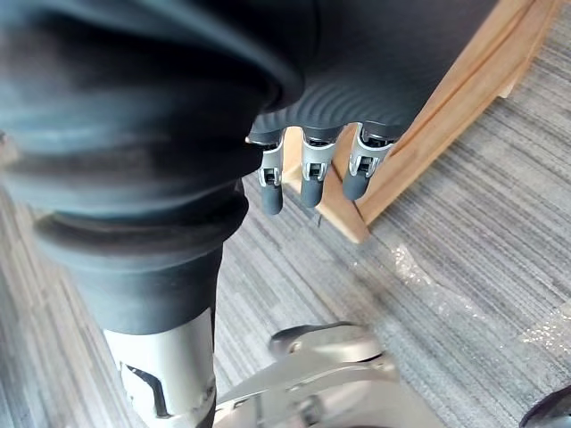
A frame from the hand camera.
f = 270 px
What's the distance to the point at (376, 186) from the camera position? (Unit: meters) Approximately 0.383 meters
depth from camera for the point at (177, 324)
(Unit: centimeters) Approximately 7.1 centimeters
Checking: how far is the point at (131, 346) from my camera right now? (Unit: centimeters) Approximately 7.2 centimeters
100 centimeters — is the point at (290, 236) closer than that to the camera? Yes
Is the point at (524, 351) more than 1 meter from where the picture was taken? No
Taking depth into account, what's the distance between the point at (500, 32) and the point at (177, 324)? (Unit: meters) Approximately 0.468 meters
